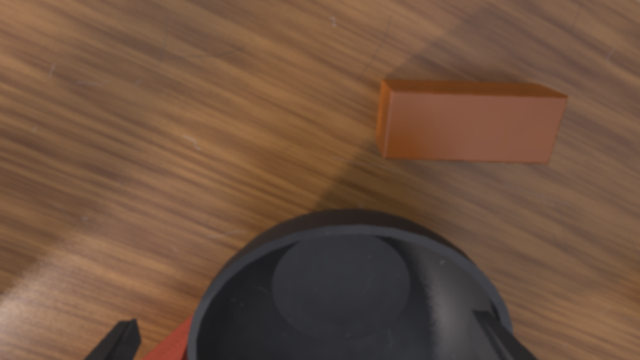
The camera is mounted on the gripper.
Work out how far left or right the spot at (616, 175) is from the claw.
right by 0.121 m

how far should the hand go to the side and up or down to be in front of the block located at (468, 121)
right by 0.052 m, then up by 0.062 m

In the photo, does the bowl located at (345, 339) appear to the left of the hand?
nope

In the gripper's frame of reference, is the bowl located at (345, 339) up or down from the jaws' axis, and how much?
down by 0.046 m

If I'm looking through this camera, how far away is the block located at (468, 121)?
0.133 m

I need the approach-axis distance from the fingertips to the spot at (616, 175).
0.041 m

